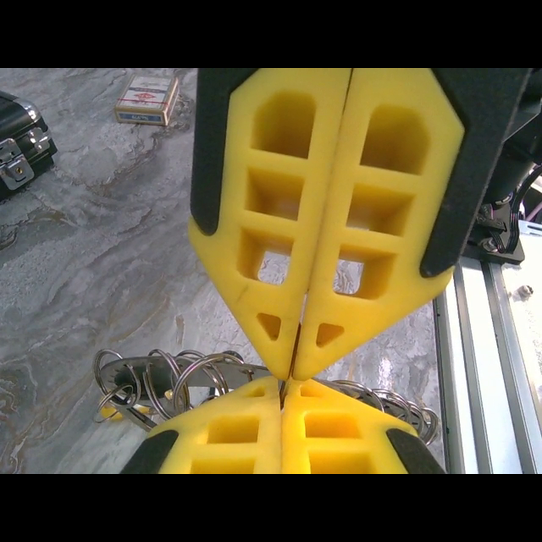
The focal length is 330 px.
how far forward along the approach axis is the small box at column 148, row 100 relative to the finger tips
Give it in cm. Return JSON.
{"estimate_cm": 37.4}
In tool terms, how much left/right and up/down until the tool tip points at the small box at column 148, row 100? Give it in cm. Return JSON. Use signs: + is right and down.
{"right_cm": -15.7, "down_cm": -8.7}
